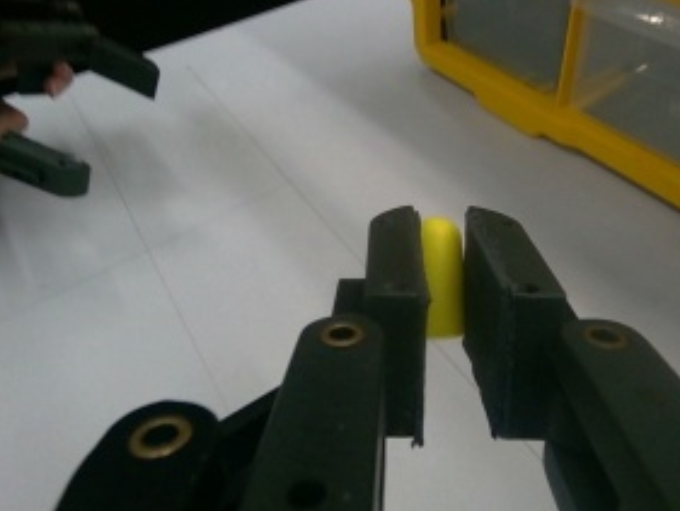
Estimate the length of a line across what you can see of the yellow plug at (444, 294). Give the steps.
Real size ≈ 2.3 cm
Opposite edges: (440, 218), (447, 337)
Apparent size = sqrt((447 - 440)^2 + (337 - 218)^2) = 119 px
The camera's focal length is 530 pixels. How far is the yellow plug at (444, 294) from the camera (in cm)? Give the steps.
Depth = focal length * real size / apparent size = 530 * 2.3 / 119 = 10.2 cm
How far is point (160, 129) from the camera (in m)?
0.38
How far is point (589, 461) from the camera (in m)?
0.06
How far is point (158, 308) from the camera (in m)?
0.27
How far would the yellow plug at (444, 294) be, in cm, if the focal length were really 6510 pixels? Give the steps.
Depth = focal length * real size / apparent size = 6510 * 2.3 / 119 = 125.8 cm
